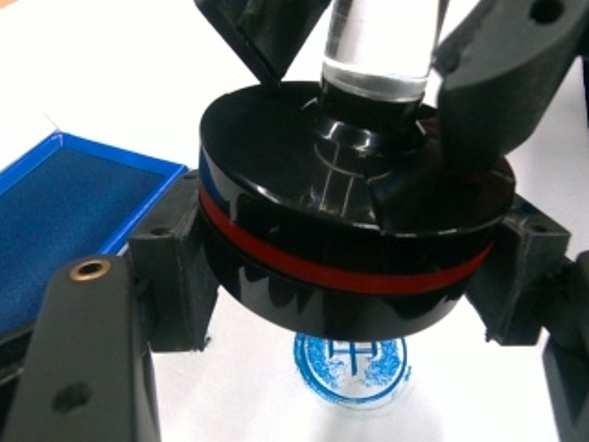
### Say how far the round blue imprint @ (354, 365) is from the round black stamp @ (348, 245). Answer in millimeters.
About 110 mm.

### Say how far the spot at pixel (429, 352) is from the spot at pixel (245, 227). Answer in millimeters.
About 120 mm.

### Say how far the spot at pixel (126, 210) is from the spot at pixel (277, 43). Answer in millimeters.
About 139 mm.

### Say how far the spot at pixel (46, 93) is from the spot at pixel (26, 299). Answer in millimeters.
About 187 mm.

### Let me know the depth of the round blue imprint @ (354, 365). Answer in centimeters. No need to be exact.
15 cm from the camera.

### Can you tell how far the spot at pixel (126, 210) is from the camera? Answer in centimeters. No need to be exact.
Around 18 cm.

